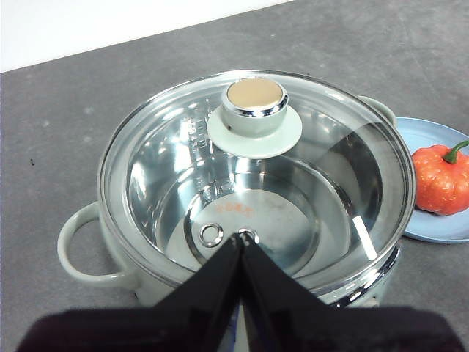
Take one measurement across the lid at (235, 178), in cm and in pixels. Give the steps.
Physical span ≈ 23.3 cm
Endpoints: (100, 172), (414, 187)
Apparent span = √((414 − 100)² + (187 − 172)²) = 314 px
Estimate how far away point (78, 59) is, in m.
0.658
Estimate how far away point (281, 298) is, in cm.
8.2
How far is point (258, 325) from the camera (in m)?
0.088
